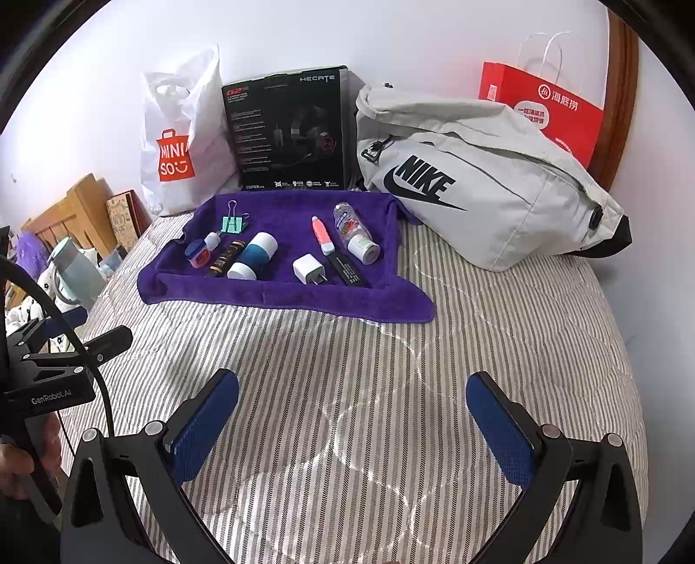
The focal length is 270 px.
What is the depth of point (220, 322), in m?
0.295
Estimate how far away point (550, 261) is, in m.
0.353
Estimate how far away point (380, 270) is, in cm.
33.1
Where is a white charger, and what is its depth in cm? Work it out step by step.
Location: (309, 271)
Opposite edges: (297, 277), (322, 264)
Span in the image = sqrt((322 - 297)^2 + (277 - 264)^2) = 28 px
Physical span: about 3.3 cm
Distance from the camera = focal length * physical span / span in the image = 270 * 3.3 / 28 = 31.8 cm
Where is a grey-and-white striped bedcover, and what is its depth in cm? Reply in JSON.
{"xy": [351, 451], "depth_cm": 20.4}
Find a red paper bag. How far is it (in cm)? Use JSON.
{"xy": [541, 108], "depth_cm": 27.2}
